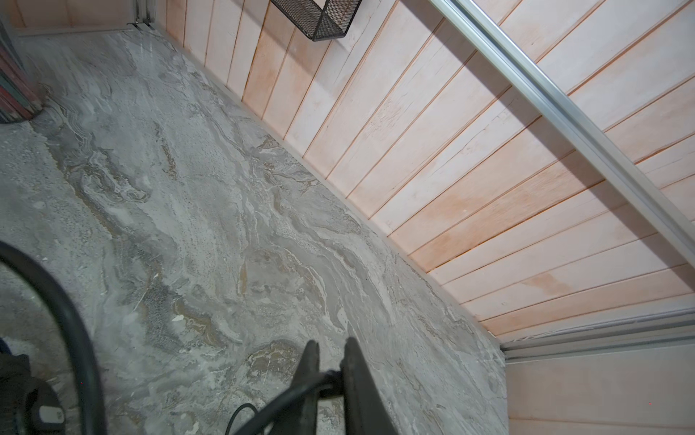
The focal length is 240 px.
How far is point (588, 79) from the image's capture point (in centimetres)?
33.9

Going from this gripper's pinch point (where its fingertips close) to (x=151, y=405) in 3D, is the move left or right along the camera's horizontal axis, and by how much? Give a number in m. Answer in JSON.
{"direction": "left", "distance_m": 0.195}

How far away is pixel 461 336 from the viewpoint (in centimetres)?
55.4

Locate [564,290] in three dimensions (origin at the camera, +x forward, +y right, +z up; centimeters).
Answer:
(50.2, 48.5, -15.0)

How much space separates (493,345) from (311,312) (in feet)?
1.622

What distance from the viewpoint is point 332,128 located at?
1.782 feet

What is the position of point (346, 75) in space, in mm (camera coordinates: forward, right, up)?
(475, 33, 250)

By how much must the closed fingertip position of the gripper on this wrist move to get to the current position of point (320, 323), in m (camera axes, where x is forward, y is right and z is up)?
(0.313, -0.016, -0.122)

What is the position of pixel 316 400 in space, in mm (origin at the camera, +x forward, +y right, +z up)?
(66, -4, -47)

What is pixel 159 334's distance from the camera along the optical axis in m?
0.301

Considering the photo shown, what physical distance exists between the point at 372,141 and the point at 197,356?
18.01 inches

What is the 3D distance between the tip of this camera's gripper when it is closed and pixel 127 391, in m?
0.307

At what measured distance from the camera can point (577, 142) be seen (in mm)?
339

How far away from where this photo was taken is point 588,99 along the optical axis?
0.349 metres

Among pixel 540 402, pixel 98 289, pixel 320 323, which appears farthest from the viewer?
pixel 540 402

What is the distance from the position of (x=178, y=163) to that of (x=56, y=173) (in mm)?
146

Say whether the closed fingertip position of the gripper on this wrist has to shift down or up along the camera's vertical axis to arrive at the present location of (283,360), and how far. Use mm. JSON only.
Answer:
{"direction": "down", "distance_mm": 150}

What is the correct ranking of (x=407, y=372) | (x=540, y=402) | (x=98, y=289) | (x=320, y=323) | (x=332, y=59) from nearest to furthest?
(x=98, y=289) < (x=320, y=323) < (x=407, y=372) < (x=332, y=59) < (x=540, y=402)

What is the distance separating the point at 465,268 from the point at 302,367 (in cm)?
60.6

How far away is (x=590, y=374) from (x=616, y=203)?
336 millimetres

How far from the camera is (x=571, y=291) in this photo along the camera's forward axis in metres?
0.499

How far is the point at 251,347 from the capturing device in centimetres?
34.1

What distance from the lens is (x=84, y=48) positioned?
1.459ft

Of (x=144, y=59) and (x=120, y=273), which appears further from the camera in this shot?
(x=144, y=59)

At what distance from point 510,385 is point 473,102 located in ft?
2.047

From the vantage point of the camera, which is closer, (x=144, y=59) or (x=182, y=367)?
(x=182, y=367)

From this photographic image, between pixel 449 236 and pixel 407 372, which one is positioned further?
pixel 449 236
